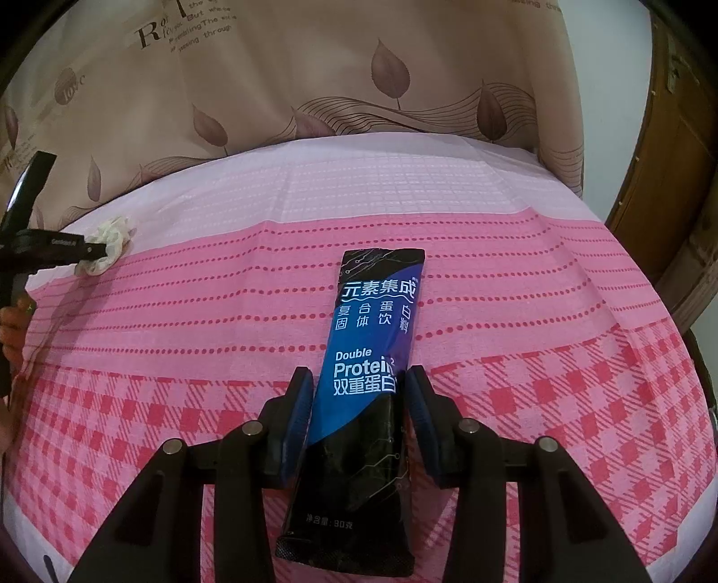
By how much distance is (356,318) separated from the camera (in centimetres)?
12.8

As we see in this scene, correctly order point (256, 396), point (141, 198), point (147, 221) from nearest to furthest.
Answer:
1. point (256, 396)
2. point (147, 221)
3. point (141, 198)

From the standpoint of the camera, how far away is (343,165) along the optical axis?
273 millimetres

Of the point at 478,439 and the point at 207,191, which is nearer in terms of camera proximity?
the point at 478,439

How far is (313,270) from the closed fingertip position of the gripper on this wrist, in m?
0.077

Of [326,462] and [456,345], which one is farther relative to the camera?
[456,345]

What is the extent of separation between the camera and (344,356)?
114mm

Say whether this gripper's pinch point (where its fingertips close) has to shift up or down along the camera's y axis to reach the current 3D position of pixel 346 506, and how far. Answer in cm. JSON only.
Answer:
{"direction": "down", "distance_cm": 2.7}

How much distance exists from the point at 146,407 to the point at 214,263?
0.115m

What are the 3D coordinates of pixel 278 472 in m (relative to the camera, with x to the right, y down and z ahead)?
(-0.021, 0.045, 0.061)

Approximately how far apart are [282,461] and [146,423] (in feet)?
0.353

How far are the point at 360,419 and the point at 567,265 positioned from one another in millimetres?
185

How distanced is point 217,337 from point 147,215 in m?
0.254

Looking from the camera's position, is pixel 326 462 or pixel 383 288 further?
pixel 383 288

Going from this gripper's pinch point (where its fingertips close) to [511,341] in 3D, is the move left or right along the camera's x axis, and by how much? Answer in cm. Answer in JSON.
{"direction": "right", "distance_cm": 8.1}

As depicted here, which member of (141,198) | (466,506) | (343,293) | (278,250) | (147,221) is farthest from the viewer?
(141,198)

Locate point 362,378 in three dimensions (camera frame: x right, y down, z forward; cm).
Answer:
(0.2, 2.9, 10.6)

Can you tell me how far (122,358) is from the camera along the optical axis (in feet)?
0.438

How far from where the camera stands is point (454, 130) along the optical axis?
1.101 ft

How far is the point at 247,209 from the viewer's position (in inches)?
9.04

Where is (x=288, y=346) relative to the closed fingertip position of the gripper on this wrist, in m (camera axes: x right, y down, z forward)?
(-0.037, -0.015, 0.008)

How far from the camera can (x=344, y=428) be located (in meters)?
0.092

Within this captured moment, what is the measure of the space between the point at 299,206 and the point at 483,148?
0.897 ft

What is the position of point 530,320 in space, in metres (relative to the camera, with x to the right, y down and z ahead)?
(0.099, 0.009, 0.137)

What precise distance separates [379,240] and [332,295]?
57mm

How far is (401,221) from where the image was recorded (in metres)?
0.202

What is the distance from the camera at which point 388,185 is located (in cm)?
23.9
